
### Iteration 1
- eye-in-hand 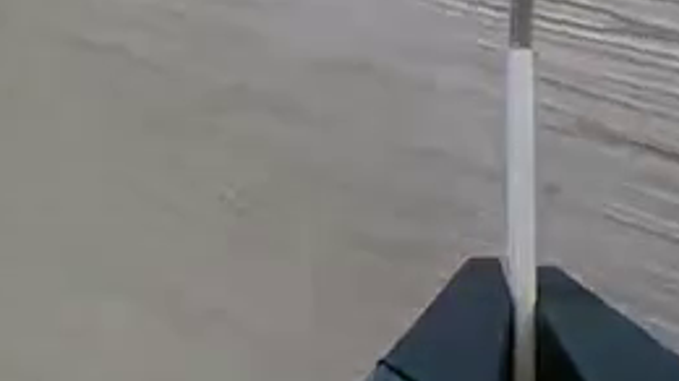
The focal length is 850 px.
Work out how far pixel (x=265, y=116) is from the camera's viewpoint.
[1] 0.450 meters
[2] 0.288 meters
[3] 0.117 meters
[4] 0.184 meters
[4] 0.184 meters
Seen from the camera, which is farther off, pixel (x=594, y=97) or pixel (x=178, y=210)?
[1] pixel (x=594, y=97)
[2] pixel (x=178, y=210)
[2] pixel (x=178, y=210)
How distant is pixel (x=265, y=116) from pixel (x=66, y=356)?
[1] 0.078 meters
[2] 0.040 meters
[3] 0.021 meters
[1] 0.078 meters

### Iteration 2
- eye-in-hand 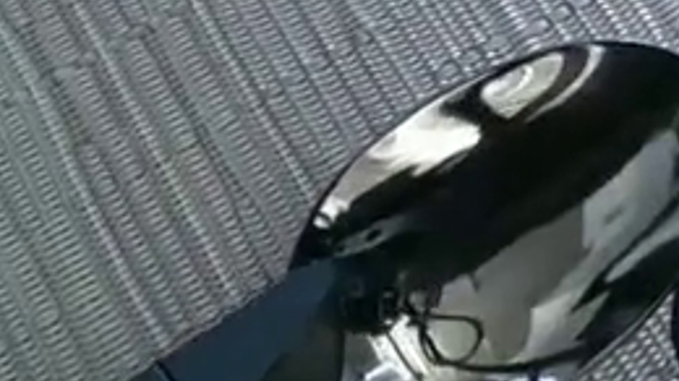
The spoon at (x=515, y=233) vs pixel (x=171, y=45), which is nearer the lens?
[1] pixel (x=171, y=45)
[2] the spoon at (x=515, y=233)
[2] the spoon at (x=515, y=233)
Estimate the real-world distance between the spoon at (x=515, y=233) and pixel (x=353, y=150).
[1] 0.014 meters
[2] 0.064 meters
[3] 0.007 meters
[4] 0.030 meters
[4] 0.030 meters
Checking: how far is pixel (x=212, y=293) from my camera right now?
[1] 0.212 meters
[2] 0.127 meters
[2] 0.127 meters
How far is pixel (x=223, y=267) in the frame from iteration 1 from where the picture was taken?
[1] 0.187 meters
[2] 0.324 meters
[1] 0.187 meters
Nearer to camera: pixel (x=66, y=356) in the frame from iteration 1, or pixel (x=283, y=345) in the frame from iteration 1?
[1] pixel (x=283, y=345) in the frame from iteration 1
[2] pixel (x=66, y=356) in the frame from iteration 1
[1] pixel (x=283, y=345) in the frame from iteration 1
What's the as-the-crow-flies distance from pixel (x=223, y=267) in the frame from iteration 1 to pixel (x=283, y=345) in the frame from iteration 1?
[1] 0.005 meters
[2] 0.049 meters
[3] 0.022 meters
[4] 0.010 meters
[3] 0.022 meters
